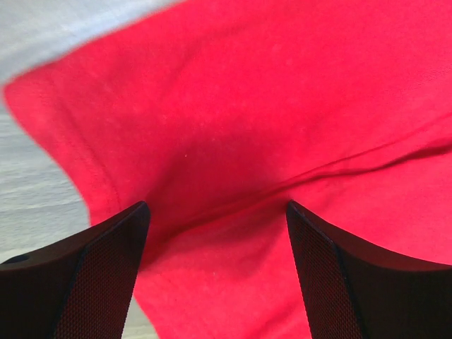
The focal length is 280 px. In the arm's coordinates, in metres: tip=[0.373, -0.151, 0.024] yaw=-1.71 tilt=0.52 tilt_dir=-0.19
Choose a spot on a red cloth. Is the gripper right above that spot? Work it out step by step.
Red cloth: pixel (217, 111)
Going straight down, the gripper lands at: (216, 207)
Gap right in the image ≈ 0.002 m
Gap up in the image ≈ 0.052 m
Image right, in the arm's axes = (cos(yaw), sin(yaw)) = (cos(-1.71), sin(-1.71)) = (-0.139, -0.990)
Image up, in the arm's axes = (-sin(yaw), cos(yaw)) = (0.990, -0.139)
Move = gap right × image right + gap up × image up = 0.002 × (-0.139, -0.990) + 0.052 × (0.990, -0.139) = (0.051, -0.009) m
New position = tip + move = (0.373, -0.151) + (0.051, -0.009) = (0.424, -0.160) m
Distance to move = √(0.051² + (-0.009)²) = 0.052 m
Lined up (within 0.02 m)? 0.052 ≥ 0.02, so no
